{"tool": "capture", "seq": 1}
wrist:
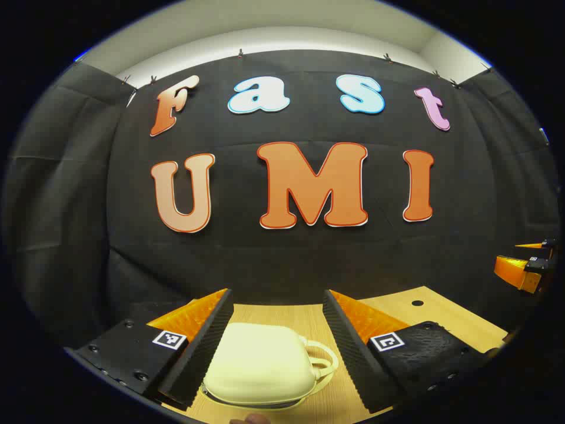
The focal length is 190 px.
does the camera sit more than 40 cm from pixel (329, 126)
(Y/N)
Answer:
Y
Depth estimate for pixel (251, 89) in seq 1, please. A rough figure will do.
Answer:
About 61 cm.
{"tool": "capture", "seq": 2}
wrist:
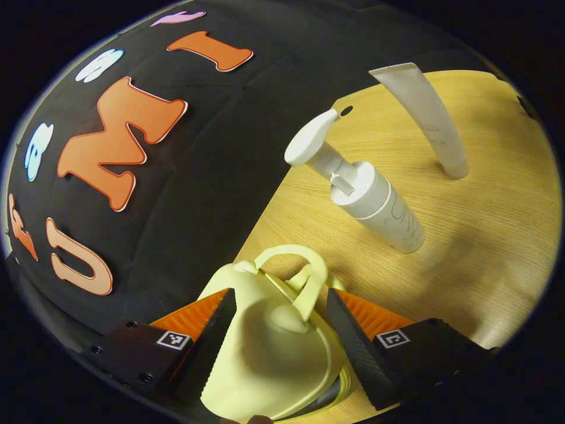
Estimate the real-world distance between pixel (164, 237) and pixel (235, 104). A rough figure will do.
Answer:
Just about 54 cm.
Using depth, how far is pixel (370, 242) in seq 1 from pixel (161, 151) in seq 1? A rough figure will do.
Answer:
Roughly 94 cm.
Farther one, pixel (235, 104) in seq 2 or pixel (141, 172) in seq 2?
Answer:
It would be pixel (235, 104) in seq 2.
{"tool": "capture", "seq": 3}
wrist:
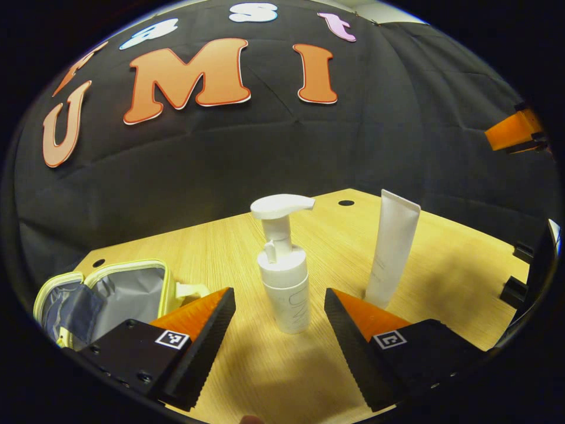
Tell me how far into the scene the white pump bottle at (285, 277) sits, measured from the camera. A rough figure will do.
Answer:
About 14 cm.
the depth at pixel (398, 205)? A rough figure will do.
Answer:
The camera is 15 cm from pixel (398, 205).
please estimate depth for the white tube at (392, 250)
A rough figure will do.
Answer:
I'd say 16 cm.
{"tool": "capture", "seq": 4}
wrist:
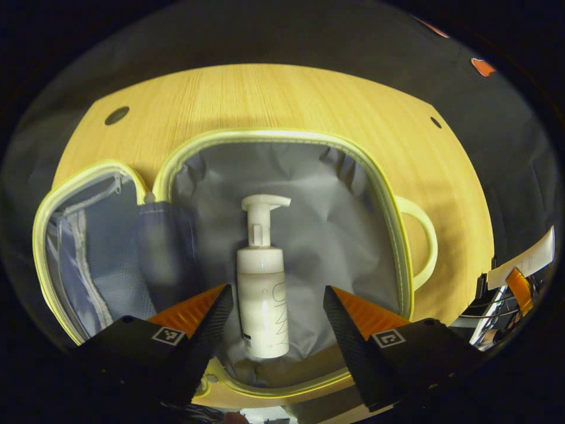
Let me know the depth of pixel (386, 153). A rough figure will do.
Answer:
Around 31 cm.
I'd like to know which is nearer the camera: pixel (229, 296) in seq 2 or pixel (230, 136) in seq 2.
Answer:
Pixel (229, 296) in seq 2 sits closer.
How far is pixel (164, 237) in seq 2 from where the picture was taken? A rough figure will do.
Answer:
Roughly 52 cm.
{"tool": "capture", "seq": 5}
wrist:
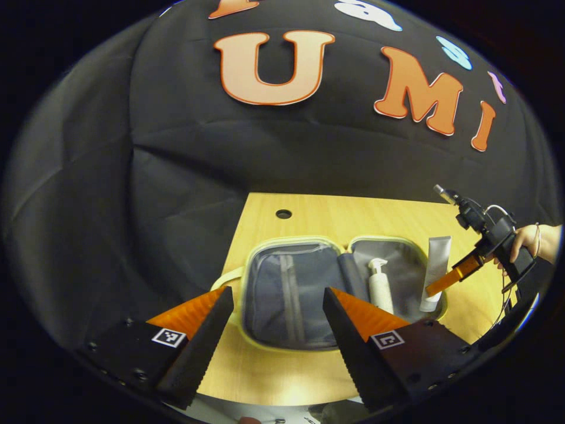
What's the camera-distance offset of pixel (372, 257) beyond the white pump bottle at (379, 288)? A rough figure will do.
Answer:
10 cm.
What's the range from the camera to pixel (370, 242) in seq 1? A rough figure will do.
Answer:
I'd estimate 63 cm.
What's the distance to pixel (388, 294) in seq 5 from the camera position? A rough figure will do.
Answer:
Somewhere near 35 cm.
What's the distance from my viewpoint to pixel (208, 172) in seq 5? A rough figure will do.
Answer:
Its depth is about 65 cm.
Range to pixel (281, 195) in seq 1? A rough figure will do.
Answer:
Estimated at 64 cm.
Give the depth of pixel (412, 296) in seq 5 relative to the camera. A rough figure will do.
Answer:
35 cm from the camera.
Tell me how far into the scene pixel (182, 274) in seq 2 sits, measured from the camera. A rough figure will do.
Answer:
Its depth is about 56 cm.
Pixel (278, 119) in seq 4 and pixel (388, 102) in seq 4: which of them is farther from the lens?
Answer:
It's pixel (388, 102) in seq 4.
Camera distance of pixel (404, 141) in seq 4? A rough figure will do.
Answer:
That's 33 cm.
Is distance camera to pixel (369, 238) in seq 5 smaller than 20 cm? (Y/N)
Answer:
N
